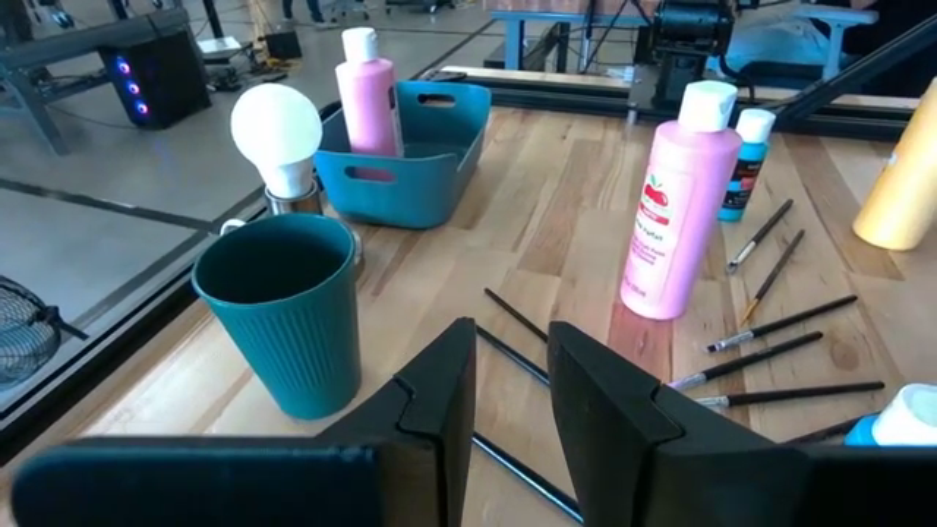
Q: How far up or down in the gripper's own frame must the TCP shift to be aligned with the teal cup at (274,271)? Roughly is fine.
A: Move the gripper 44 mm down.
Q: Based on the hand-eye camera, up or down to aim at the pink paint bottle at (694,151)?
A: Up in the wrist-cam view.
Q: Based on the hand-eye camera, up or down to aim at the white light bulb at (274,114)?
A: Up in the wrist-cam view.
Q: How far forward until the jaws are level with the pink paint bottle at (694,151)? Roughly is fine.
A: Roughly 179 mm ahead of the tips.
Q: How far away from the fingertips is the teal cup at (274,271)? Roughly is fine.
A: 218 mm, roughly.
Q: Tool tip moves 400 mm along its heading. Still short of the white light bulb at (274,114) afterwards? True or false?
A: False.
